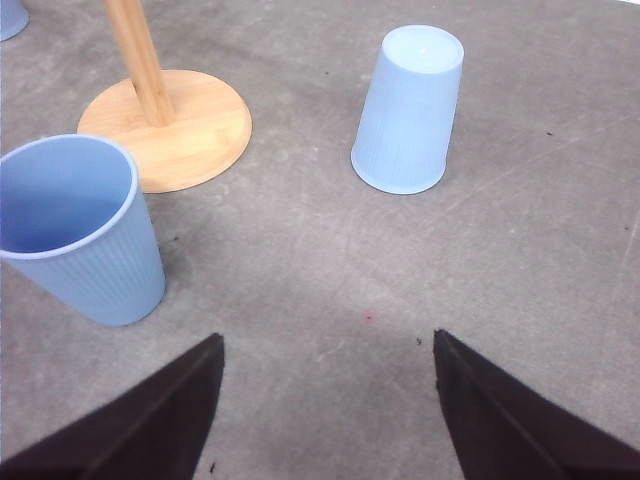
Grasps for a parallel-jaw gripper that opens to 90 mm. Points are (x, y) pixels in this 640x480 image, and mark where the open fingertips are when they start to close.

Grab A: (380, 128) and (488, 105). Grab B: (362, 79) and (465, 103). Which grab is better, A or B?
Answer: B

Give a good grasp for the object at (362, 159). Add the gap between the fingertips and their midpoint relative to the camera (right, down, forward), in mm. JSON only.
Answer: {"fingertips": [[357, 81], [470, 101]], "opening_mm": 83, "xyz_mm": [61, -107, 329]}

